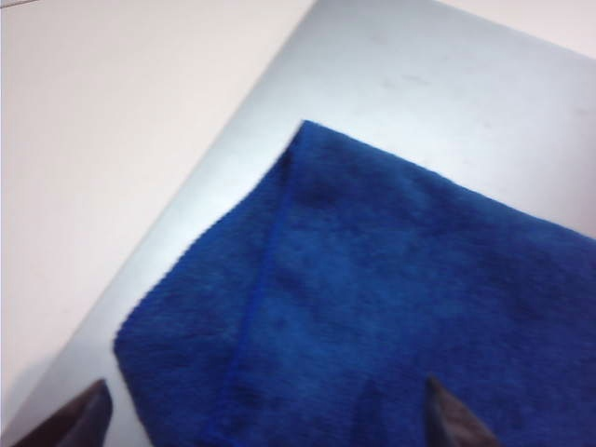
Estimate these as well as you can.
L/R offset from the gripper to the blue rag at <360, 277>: 2.9 cm right
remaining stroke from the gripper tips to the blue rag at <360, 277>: 6.6 cm
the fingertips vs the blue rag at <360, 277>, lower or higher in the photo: lower
